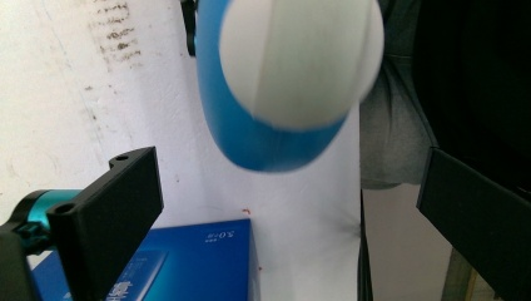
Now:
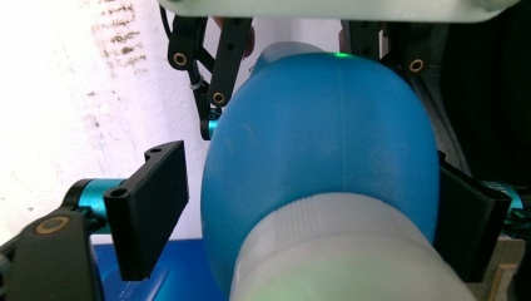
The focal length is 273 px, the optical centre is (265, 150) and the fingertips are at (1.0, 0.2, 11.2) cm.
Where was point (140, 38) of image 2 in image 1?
[135, 34]
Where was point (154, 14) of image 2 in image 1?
[148, 11]
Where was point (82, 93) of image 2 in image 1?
[79, 87]
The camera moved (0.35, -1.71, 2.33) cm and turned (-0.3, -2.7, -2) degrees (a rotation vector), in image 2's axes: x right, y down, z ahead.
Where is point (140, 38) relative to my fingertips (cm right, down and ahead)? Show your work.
Match in image 1: (135, 34)
Lens distortion: small
Without the rotation = (135, 34) rotated by (0.3, 2.7, 2) degrees = (154, 31)
Disparity in x = 154 - 140 = 14 px
Pixels from centre = 154 - 265 = -111 px
Depth = (focal length * move right - pixels from centre * move ahead) / disparity = (273 * 0.35 - (-111) * 2.33) / 14 = (95.55 - (-258.63)) / 14 = 354.18 / 14 = 25.3 cm
Right of the camera ≈ -11.7 cm
Down from the camera ≈ -10.5 cm
Offset = (right, down, depth) - fingertips = (-11.7, -10.5, 25.3) - (1.0, 0.2, 11.2) = (-12.7, -10.7, 14.1) cm
If I closed now, would that point be between the fingertips? no
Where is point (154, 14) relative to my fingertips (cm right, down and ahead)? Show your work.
Match in image 1: (148, 11)
Lens distortion: small
Without the rotation = (148, 11) rotated by (0.3, 2.7, 2) degrees = (167, 8)
Disparity in x = 167 - 154 = 13 px
Pixels from centre = 167 - 265 = -98 px
Depth = (focal length * move right - pixels from centre * move ahead) / disparity = (273 * 0.35 - (-98) * 2.33) / 13 = (95.55 - (-228.34)) / 13 = 323.89 / 13 = 24.9 cm
Right of the camera = (x - centre x) * depth / focal length = (154 - 265) * 24.9 / 273 = -10.1 cm
Down from the camera = (y - centre y) * depth / focal length = (14 - 150) * 24.9 / 273 = -12.4 cm
Offset = (right, down, depth) - fingertips = (-10.1, -12.4, 24.9) - (1.0, 0.2, 11.2) = (-11.1, -12.6, 13.7) cm
If I closed now, would that point be between the fingertips? no
